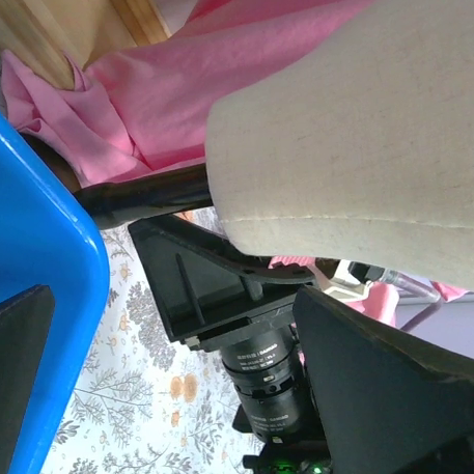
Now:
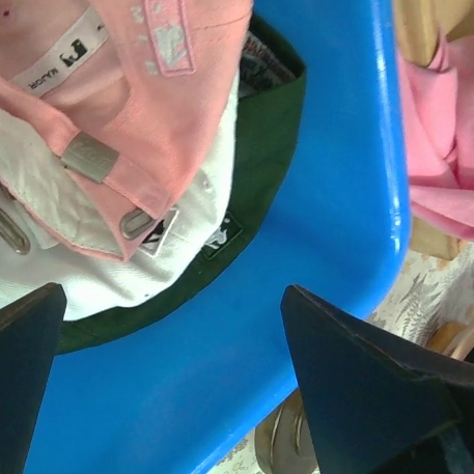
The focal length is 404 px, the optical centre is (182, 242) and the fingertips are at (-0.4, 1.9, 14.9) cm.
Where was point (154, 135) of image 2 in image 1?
out of view
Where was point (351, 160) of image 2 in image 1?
[8, 195]
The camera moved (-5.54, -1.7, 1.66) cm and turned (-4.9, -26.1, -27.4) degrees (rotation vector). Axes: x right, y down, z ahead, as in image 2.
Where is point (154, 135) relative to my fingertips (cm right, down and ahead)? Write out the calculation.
In image 1: out of view, so can't triangulate
Estimated depth ≈ 19.7 cm
Right of the camera = (x − centre x) × depth / focal length = (154 − 182) × 19.7 / 404 = -1.4 cm
Down from the camera = (y − centre y) × depth / focal length = (135 − 242) × 19.7 / 404 = -5.2 cm
From the fingertips = (right, down, depth) − fingertips = (-1.4, -5.2, 19.7) − (-0.4, 1.9, 14.9) = (-1.0, -7.1, 4.8) cm
Between the fingers? no
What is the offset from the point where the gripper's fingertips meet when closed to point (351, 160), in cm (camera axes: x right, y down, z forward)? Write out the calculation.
In image 1: (8, 195)
Lens distortion: small
Without the rotation = (8, 195) rotated by (4.9, 26.1, 27.4) degrees = (240, 135)
Parallax in x = 240 − 351 = -111 px
Pixels from centre = 240 − 182 = 58 px
Depth = (focal length × move right − pixels from centre × move ahead) / parallax = (404 × (-5.54) − 58 × 1.66) / (-111) = (-2238.16 − 96.28) / (-111) = -2334.44 / (-111) = 21.0 cm
Right of the camera = (x − centre x) × depth / focal length = (351 − 182) × 21.0 / 404 = 8.8 cm
Down from the camera = (y − centre y) × depth / focal length = (160 − 242) × 21.0 / 404 = -4.3 cm
From the fingertips = (right, down, depth) − fingertips = (8.8, -4.3, 21.0) − (-0.4, 1.9, 14.9) = (9.2, -6.2, 6.1) cm
Between the fingers? no
